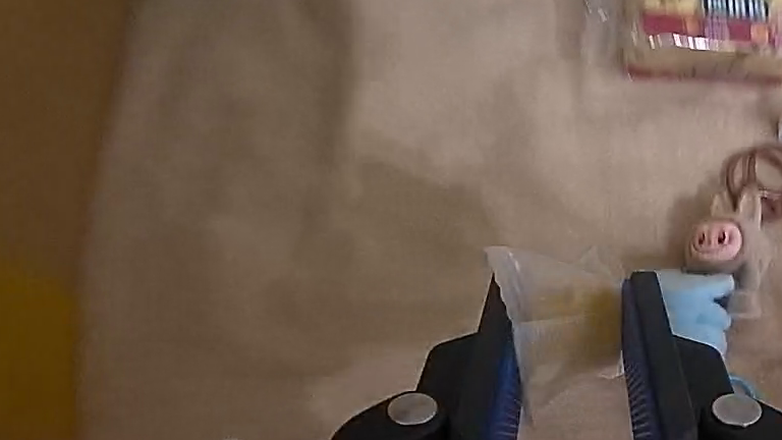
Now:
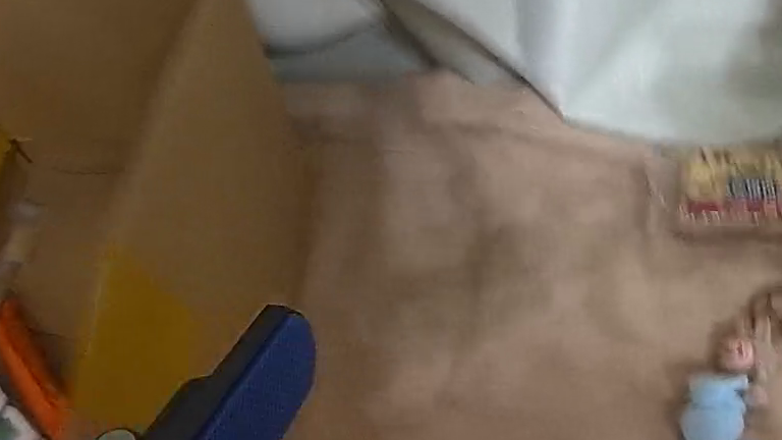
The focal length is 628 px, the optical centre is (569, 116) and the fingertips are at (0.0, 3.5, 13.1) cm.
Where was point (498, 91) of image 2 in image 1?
out of view
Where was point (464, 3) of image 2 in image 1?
out of view
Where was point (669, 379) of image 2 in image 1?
[611, 273]
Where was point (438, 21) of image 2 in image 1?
out of view
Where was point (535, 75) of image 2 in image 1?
out of view
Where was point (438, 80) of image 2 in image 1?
out of view
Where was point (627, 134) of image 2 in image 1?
out of view
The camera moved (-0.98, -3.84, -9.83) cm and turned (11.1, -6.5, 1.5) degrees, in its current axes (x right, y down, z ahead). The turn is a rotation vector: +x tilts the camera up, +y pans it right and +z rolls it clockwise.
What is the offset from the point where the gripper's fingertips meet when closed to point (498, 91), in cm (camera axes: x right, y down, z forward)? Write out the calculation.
In image 1: out of view, so can't triangulate
Depth by eye ≈ 38.1 cm
Right of the camera = (x − centre x) × depth ÷ focal length = (498 − 569) × 38.1 ÷ 628 = -4.3 cm
Down from the camera = (y − centre y) × depth ÷ focal length = (91 − 116) × 38.1 ÷ 628 = -1.5 cm
From the fingertips = (right, down, depth) − fingertips = (-4.3, -1.5, 38.1) − (0.0, 3.5, 13.1) = (-4.3, -5.0, 25.0) cm
Between the fingers? no
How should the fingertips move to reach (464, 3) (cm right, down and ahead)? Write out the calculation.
In image 1: out of view, so can't triangulate
Depth by eye ≈ 31.7 cm
Right of the camera = (x − centre x) × depth ÷ focal length = (464 − 569) × 31.7 ÷ 628 = -5.3 cm
Down from the camera = (y − centre y) × depth ÷ focal length = (3 − 116) × 31.7 ÷ 628 = -5.7 cm
From the fingertips = (right, down, depth) − fingertips = (-5.3, -5.7, 31.7) − (0.0, 3.5, 13.1) = (-5.3, -9.2, 18.6) cm
Between the fingers? no
